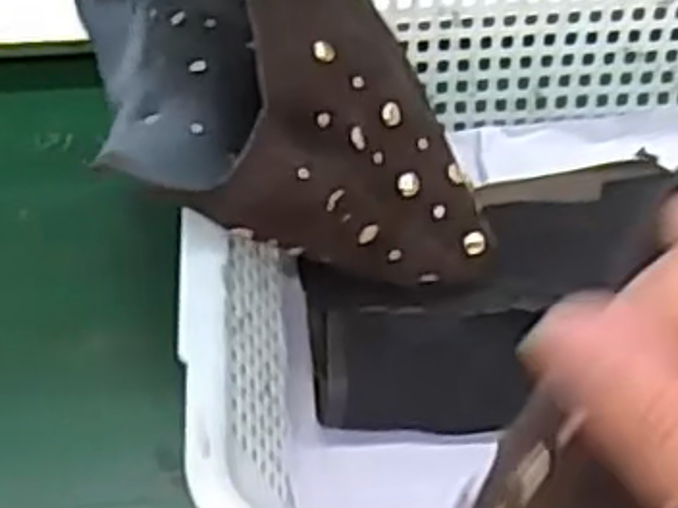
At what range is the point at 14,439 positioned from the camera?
562mm

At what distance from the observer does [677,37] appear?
600mm

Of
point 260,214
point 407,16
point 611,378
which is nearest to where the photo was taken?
point 611,378

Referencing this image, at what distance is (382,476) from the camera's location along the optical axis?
0.542 meters

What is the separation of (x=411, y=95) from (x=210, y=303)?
150 millimetres

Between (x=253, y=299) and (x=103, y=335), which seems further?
(x=103, y=335)

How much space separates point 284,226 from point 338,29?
99mm

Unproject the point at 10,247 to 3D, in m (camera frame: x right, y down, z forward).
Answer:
(-0.175, -0.003, 0.608)

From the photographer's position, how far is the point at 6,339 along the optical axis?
58.3 cm

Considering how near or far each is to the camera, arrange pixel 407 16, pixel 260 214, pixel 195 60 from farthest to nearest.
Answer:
pixel 407 16
pixel 195 60
pixel 260 214

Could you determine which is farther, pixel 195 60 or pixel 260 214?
pixel 195 60

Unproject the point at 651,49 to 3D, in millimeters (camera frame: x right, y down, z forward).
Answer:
(163, -107, 603)

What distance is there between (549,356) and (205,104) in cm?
29.6

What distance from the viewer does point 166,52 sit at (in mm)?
532

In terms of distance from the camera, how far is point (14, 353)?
580 mm

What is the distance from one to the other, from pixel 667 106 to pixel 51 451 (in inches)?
14.58

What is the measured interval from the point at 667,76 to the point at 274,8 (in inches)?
9.29

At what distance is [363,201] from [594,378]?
289 mm

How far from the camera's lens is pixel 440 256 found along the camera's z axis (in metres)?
0.547

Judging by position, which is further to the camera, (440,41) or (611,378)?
(440,41)

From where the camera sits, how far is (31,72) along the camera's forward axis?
685mm

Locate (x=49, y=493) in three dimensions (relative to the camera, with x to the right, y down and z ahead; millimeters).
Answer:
(-138, 114, 551)

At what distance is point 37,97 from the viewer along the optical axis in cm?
67.5
